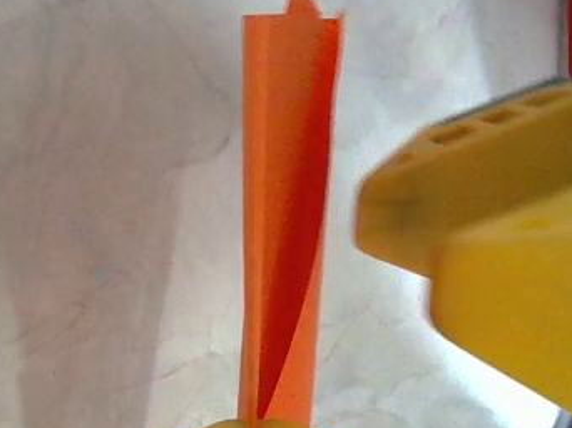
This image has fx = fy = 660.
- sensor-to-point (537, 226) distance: 3.7 inches
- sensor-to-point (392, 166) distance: 5.6 inches
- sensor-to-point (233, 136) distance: 7.1 inches
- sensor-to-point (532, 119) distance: 5.6 inches
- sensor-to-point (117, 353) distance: 5.9 inches
